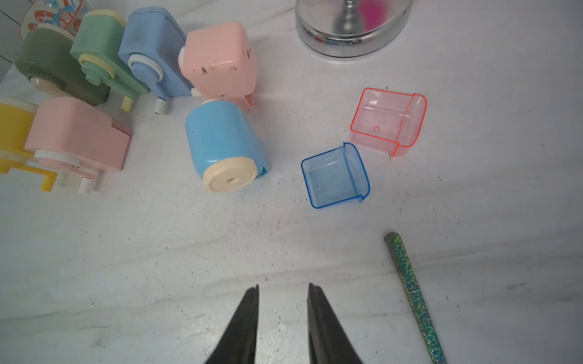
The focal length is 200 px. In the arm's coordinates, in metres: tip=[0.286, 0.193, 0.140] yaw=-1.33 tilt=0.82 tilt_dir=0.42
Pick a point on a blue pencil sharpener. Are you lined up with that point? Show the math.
Blue pencil sharpener: pixel (229, 162)
Where the gripper would land if lowered vertically: (306, 278)
Gap right in the image ≈ -0.053 m
Gap up in the image ≈ 0.086 m
Image right, in the arm's axes = (cos(yaw), sin(yaw)) = (cos(-1.33), sin(-1.33)) = (0.238, -0.971)
Image up, in the arm's axes = (-sin(yaw), cos(yaw)) = (0.971, 0.238)
Move = gap right · image right + gap up · image up = -0.053 · (0.238, -0.971) + 0.086 · (0.971, 0.238) = (0.071, 0.072) m
Target = tip + move = (0.286, 0.193) + (0.071, 0.072) = (0.357, 0.265) m
Length of the move = √(0.071² + 0.072²) = 0.101 m
Lined up (within 0.02 m)? 0.101 ≥ 0.02, so no
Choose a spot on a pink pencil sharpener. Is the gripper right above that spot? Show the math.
Pink pencil sharpener: pixel (77, 142)
Where the gripper would land if lowered vertically: (306, 278)
Gap right in the image ≈ -0.245 m
Gap up in the image ≈ 0.130 m
Image right, in the arm's axes = (cos(yaw), sin(yaw)) = (cos(-1.33), sin(-1.33)) = (0.238, -0.971)
Image up, in the arm's axes = (-sin(yaw), cos(yaw)) = (0.971, 0.238)
Move = gap right · image right + gap up · image up = -0.245 · (0.238, -0.971) + 0.130 · (0.971, 0.238) = (0.068, 0.269) m
Target = tip + move = (0.286, 0.193) + (0.068, 0.269) = (0.354, 0.462) m
Length of the move = √(0.068² + 0.269²) = 0.277 m
Lined up (within 0.02 m)? 0.277 ≥ 0.02, so no
